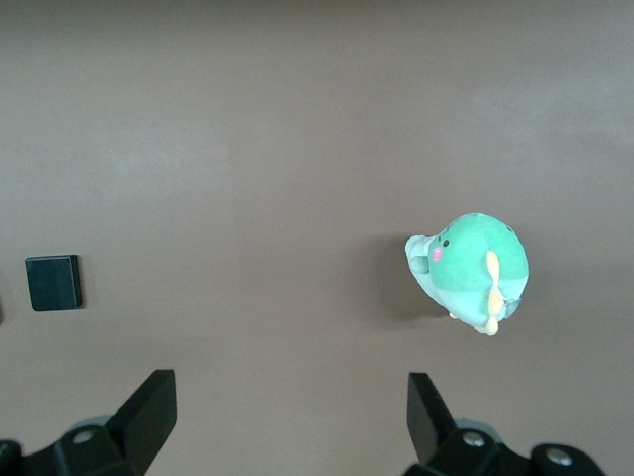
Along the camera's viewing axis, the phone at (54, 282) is 61 centimetres out.
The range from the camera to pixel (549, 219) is 57 centimetres.
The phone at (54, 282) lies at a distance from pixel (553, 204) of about 76 centimetres.
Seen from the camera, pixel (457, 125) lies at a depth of 56 centimetres.
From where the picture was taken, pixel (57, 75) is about 59 centimetres away.
